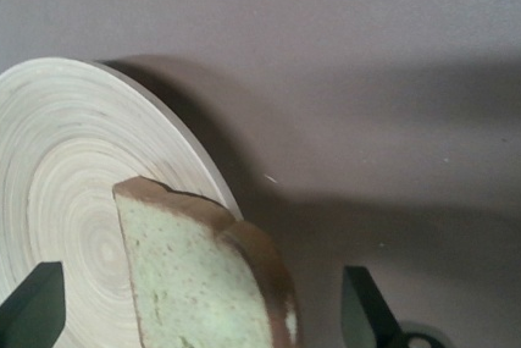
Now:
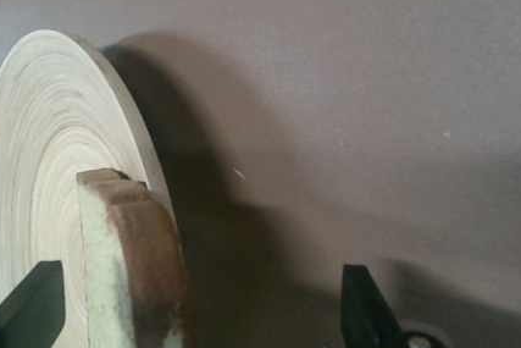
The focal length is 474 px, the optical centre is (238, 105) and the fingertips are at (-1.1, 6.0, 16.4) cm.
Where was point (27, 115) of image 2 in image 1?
[22, 125]
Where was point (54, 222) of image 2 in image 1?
[59, 220]
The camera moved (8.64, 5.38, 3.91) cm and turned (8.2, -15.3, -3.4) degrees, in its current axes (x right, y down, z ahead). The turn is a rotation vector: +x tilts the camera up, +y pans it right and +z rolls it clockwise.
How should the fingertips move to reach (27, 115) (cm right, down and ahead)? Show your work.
In image 1: (22, 125)
Lens distortion: small
With the camera's turn undone = (22, 125) rotated by (-8.2, 15.3, 3.4) degrees = (157, 181)
Parallax in x = 157 − 27 = 130 px
Pixels from centre = 157 − 238 = -81 px
Depth = (focal length × move right − pixels from centre × move ahead) / parallax = (474 × 8.64 − (-81) × 3.91) / 130 = (4095.36 − (-316.71)) / 130 = 4412.07 / 130 = 33.9 cm
Right of the camera = (x − centre x) × depth / focal length = (27 − 238) × 33.9 / 474 = -15.1 cm
Down from the camera = (y − centre y) × depth / focal length = (115 − 105) × 33.9 / 474 = 0.7 cm
From the fingertips = (right, down, depth) − fingertips = (-15.1, 0.7, 33.9) − (-1.1, 6.0, 16.4) = (-14.0, -5.3, 17.5) cm
Between the fingers? no
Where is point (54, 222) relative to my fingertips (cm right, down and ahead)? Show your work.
In image 1: (59, 220)
Lens distortion: small
With the camera's turn undone = (59, 220) rotated by (-8.2, 15.3, 3.4) degrees = (181, 278)
Parallax in x = 181 − 54 = 127 px
Pixels from centre = 181 − 238 = -57 px
Depth = (focal length × move right − pixels from centre × move ahead) / parallax = (474 × 8.64 − (-57) × 3.91) / 127 = (4095.36 − (-222.87)) / 127 = 4318.23 / 127 = 34.0 cm
Right of the camera = (x − centre x) × depth / focal length = (54 − 238) × 34.0 / 474 = -13.2 cm
Down from the camera = (y − centre y) × depth / focal length = (222 − 105) × 34.0 / 474 = 8.4 cm
From the fingertips = (right, down, depth) − fingertips = (-13.2, 8.4, 34.0) − (-1.1, 6.0, 16.4) = (-12.1, 2.4, 17.6) cm
Between the fingers? no
